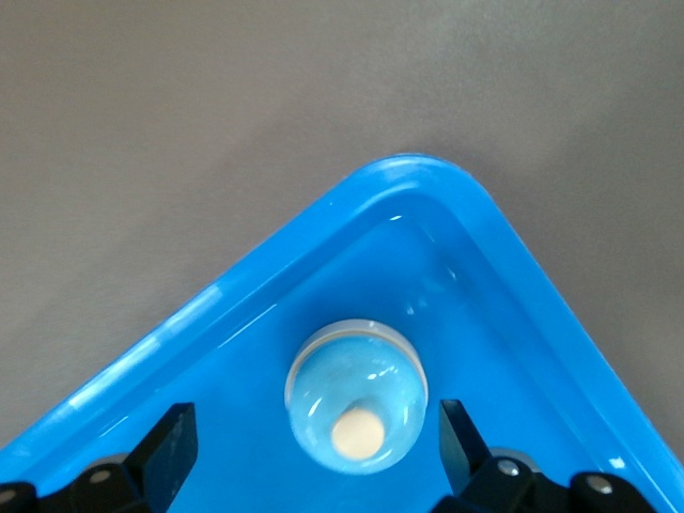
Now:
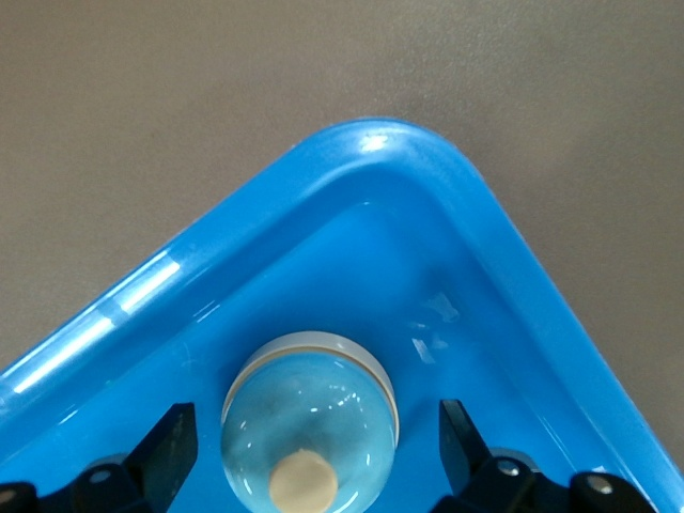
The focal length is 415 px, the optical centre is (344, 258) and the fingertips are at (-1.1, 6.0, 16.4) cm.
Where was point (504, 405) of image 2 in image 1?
[511, 376]
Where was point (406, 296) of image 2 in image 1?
[427, 284]
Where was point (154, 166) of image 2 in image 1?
[228, 189]
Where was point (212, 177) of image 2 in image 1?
[274, 198]
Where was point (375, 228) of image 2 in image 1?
[403, 235]
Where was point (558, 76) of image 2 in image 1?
[552, 110]
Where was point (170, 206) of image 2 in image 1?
[242, 221]
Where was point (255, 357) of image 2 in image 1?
[311, 341]
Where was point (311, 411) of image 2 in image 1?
[360, 381]
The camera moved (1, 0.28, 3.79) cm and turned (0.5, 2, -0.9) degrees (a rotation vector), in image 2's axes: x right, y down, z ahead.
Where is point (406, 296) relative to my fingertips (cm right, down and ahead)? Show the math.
Same point in image 1: (427, 284)
Lens distortion: small
Corrected for the turn = (427, 284) rotated by (-0.5, -2, 0.9) degrees = (412, 289)
Parallax in y = 289 − 296 = -7 px, too small to triangulate
Estimated depth ≈ 15.3 cm
Right of the camera = (x − centre x) × depth / focal length = (406 − 344) × 15.3 / 415 = 2.3 cm
Down from the camera = (y − centre y) × depth / focal length = (296 − 258) × 15.3 / 415 = 1.4 cm
From the fingertips = (right, down, depth) − fingertips = (2.3, 1.4, 15.3) − (-1.1, 6.0, 16.4) = (3.4, -4.6, -1.1) cm
If I closed now, would that point be between the fingertips? no
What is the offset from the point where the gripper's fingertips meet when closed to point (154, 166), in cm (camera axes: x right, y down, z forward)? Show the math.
Same point in image 1: (228, 189)
Lens distortion: small
Corrected for the turn = (228, 189) rotated by (-0.5, -2, 0.9) degrees = (213, 190)
Parallax in x = 213 − 154 = 59 px
Pixels from centre = 213 − 344 = -131 px
Depth = (focal length × move right − pixels from centre × move ahead) / parallax = (415 × 1 − (-131) × 3.79) / 59 = (415 − (-496.49)) / 59 = 911.49 / 59 = 15.4 cm
Right of the camera = (x − centre x) × depth / focal length = (154 − 344) × 15.4 / 415 = -7.1 cm
Down from the camera = (y − centre y) × depth / focal length = (166 − 258) × 15.4 / 415 = -3.4 cm
From the fingertips = (right, down, depth) − fingertips = (-7.1, -3.4, 15.4) − (-1.1, 6.0, 16.4) = (-6.0, -9.4, -1.0) cm
If I closed now, would that point be between the fingertips? no
